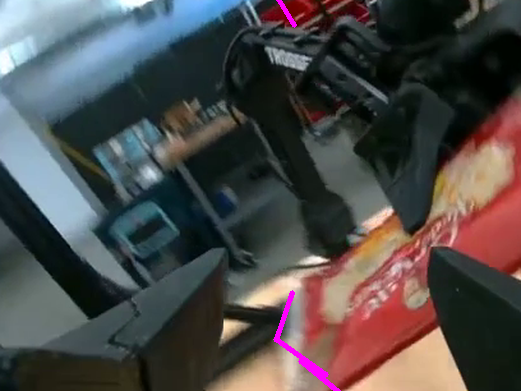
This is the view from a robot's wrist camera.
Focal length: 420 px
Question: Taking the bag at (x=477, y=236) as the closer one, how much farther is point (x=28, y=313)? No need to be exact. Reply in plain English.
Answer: The extra depth of point (x=28, y=313) over the bag at (x=477, y=236) is 3.9 meters.

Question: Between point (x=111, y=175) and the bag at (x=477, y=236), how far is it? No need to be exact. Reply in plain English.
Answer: Measured in 3D, the distance from the bag at (x=477, y=236) to point (x=111, y=175) is 2.7 meters.

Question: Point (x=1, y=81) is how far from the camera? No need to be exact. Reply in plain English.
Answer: Point (x=1, y=81) has a depth from the camera of 3.9 meters.

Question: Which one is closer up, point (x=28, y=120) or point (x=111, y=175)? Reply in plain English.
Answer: Between point (x=28, y=120) and point (x=111, y=175), the lens is nearest to point (x=111, y=175).

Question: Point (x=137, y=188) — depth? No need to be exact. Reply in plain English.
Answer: From the viewpoint of this photo, point (x=137, y=188) is 2.7 meters away.

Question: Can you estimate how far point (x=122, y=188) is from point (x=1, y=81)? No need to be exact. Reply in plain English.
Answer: Measured in 3D, the distance from point (x=1, y=81) to point (x=122, y=188) is 2.2 meters.

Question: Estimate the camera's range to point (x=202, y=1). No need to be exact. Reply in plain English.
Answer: The distance from the camera to point (x=202, y=1) is 4.1 meters.

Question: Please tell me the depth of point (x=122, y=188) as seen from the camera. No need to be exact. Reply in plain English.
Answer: In this image, the depth of point (x=122, y=188) is roughly 2.7 meters.

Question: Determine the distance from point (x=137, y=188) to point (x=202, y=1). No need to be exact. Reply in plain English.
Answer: Straight-line distance, point (x=137, y=188) to point (x=202, y=1): 2.4 meters.

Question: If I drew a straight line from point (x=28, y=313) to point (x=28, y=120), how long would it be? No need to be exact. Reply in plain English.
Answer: The actual distance between point (x=28, y=313) and point (x=28, y=120) is close to 1.8 meters.

